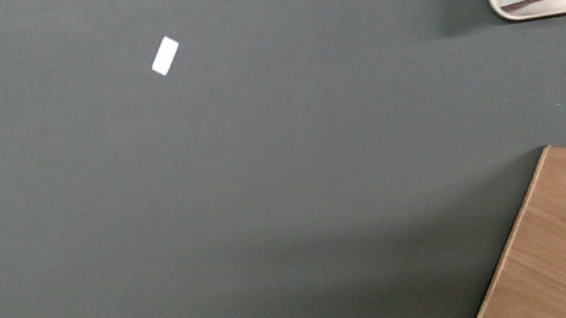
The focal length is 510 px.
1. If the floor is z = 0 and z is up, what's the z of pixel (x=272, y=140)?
0 mm
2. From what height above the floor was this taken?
585 mm
